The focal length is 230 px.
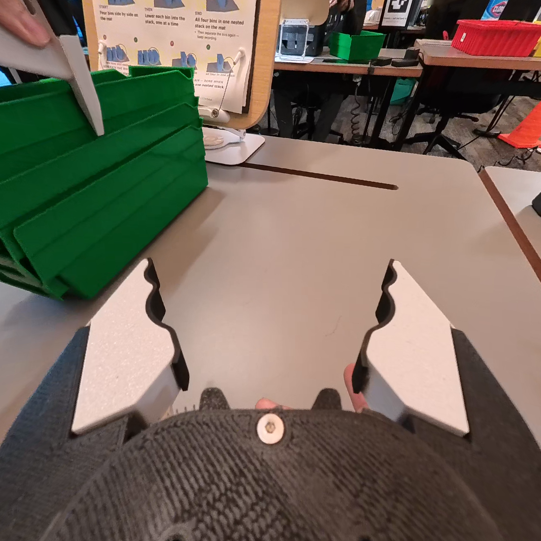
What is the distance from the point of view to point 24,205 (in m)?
0.169

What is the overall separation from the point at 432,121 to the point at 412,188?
10.514 ft

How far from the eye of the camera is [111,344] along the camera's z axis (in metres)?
0.072

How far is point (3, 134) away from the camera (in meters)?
0.152

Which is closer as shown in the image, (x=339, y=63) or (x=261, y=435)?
(x=261, y=435)

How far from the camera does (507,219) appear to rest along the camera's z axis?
362 millimetres

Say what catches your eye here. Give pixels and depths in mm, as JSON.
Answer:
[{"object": "orange cone", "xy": [524, 132], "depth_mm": 2215}, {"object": "illustrated instruction sheet", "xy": [175, 44], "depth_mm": 358}]

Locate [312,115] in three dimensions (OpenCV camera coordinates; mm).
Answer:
(370, -1378, 2023)

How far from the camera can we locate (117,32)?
376 millimetres

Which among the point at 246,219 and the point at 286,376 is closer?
the point at 286,376

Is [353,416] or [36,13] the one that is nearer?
[353,416]

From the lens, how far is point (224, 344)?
223mm

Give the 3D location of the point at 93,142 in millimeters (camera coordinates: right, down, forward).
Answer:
(-158, -115, 203)

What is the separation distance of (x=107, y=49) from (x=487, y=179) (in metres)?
0.739

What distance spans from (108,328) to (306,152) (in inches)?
21.26

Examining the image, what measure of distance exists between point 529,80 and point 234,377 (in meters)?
1.911

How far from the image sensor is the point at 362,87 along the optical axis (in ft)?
4.208

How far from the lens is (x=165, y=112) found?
0.270 m
